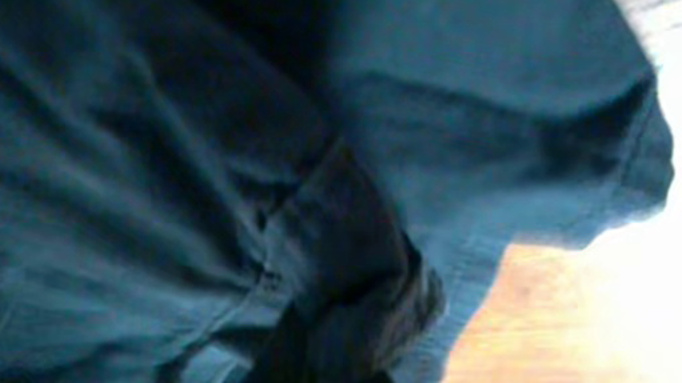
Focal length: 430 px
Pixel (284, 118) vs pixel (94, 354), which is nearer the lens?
Pixel (284, 118).
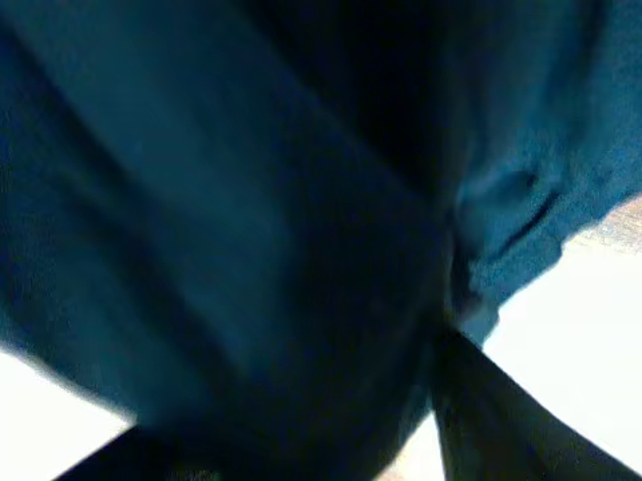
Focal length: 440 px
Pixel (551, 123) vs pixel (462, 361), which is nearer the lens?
Pixel (462, 361).
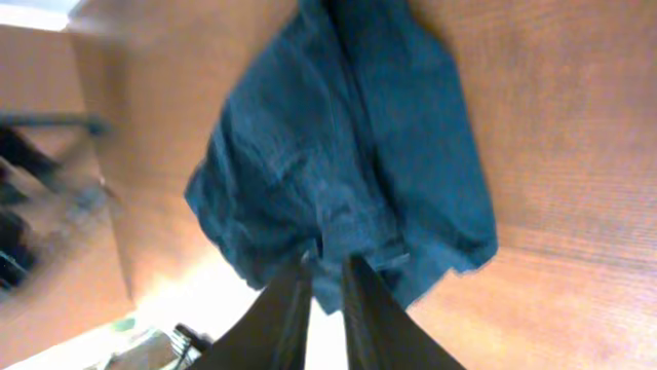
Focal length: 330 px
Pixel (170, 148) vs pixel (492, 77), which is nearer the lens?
Pixel (492, 77).
